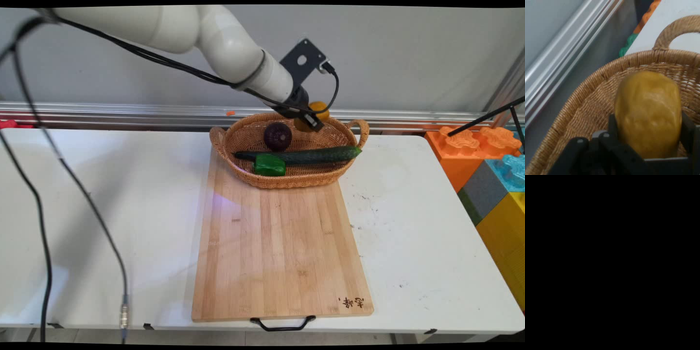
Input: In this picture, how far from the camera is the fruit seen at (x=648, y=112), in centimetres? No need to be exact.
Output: The camera is 15 cm from the fruit seen at (x=648, y=112).
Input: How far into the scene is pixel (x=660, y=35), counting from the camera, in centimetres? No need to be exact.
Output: It's 30 cm away.
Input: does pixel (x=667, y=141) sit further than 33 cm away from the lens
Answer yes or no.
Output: No.
